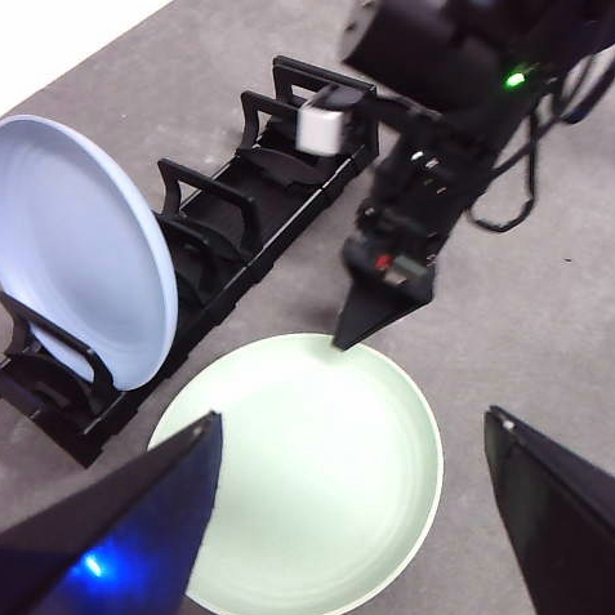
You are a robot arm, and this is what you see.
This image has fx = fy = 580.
> Which is closer to your fingertips, the green plate at column 320, row 478 or the blue plate at column 75, row 246?
A: the blue plate
B: the green plate
B
